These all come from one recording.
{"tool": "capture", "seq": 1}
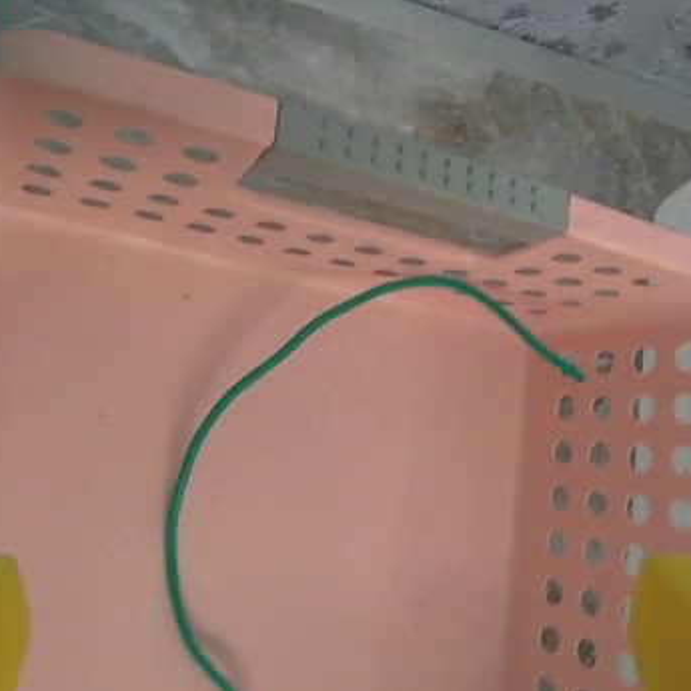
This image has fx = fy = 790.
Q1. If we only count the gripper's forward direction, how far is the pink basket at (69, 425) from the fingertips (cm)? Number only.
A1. 11.0

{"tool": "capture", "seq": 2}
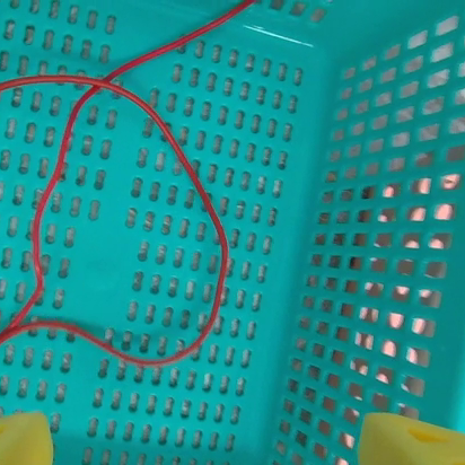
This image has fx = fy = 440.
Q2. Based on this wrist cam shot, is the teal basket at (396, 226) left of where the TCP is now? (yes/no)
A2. no

